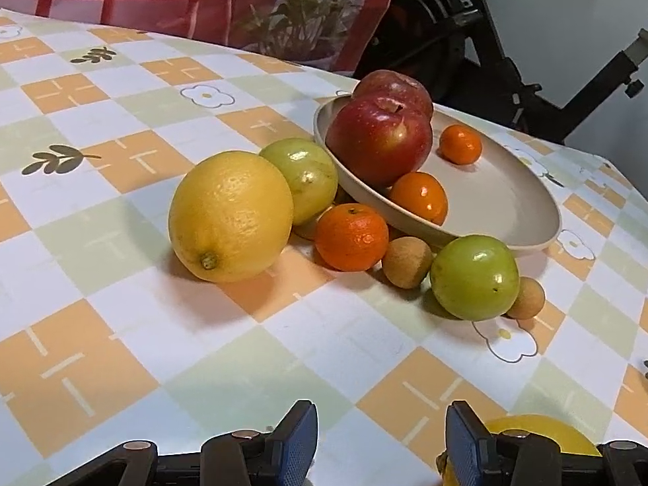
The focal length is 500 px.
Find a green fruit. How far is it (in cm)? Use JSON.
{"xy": [476, 271], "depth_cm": 24.0}
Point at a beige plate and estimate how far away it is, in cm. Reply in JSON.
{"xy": [495, 197], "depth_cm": 38.5}
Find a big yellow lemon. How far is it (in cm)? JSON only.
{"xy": [230, 208], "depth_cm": 18.6}
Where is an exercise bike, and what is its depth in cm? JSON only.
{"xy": [440, 9], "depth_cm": 118.3}
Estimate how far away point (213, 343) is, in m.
0.196
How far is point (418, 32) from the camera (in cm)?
124.4
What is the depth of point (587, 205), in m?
0.474
